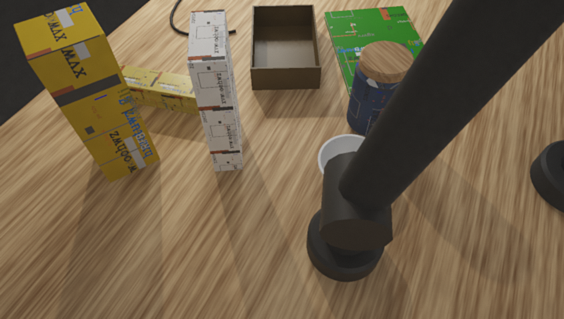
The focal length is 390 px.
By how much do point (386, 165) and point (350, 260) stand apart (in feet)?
0.539

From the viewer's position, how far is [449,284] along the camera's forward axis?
42.9cm

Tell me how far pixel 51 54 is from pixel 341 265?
34.6 centimetres

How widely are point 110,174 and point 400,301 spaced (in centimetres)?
38.2

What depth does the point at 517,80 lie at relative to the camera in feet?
2.034

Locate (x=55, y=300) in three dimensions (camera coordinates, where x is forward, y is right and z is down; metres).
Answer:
(0.422, -0.246, 0.154)

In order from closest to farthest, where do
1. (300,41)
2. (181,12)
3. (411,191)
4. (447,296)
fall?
(447,296) → (411,191) → (300,41) → (181,12)

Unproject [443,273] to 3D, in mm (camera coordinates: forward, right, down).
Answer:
(436, 182, 128)

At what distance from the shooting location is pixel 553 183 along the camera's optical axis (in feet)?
1.535

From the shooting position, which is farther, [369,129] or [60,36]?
[369,129]

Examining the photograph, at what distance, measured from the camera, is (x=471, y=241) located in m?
0.459

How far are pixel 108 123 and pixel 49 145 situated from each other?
0.559 ft

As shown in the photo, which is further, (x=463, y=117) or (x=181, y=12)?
(x=181, y=12)

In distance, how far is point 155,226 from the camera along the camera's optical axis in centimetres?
47.2

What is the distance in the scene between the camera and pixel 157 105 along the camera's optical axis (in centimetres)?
58.3

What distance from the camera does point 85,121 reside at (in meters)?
0.423

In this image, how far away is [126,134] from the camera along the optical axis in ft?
1.534
